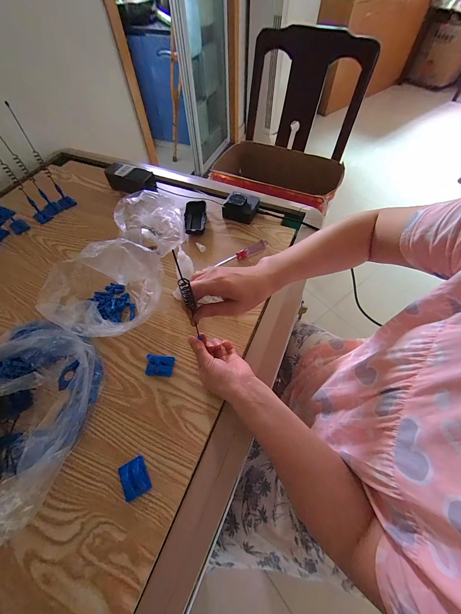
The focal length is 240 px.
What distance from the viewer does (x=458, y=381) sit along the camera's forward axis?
0.227m

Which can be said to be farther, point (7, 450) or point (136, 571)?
point (7, 450)

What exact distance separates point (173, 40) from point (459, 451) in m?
2.393

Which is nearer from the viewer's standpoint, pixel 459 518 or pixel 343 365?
pixel 459 518

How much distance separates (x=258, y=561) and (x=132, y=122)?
1721 mm

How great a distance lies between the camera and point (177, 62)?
64.84 inches

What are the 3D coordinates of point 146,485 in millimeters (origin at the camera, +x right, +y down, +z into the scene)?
(-115, 244, 334)

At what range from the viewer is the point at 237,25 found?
1.742 m

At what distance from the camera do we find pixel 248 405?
12.91 inches

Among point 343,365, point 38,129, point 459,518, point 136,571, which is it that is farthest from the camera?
point 38,129

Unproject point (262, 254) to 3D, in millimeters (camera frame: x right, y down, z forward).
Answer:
(74, -121, 563)

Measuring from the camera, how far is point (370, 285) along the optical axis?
0.803 meters

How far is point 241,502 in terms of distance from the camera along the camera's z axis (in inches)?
17.91

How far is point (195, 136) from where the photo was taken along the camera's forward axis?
2137 mm

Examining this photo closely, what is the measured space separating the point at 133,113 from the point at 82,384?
1.411 meters

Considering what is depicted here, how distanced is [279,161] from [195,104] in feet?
4.889

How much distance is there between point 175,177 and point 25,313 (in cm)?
54.3

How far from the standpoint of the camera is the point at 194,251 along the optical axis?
0.566 metres

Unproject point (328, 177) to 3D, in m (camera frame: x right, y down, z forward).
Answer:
(0.355, -0.468, 0.884)

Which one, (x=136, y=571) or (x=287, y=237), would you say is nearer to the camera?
(x=136, y=571)

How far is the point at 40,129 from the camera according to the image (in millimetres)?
1109

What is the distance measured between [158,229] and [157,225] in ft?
0.042

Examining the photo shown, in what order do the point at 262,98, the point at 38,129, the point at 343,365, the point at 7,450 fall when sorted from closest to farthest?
the point at 7,450 < the point at 343,365 < the point at 38,129 < the point at 262,98
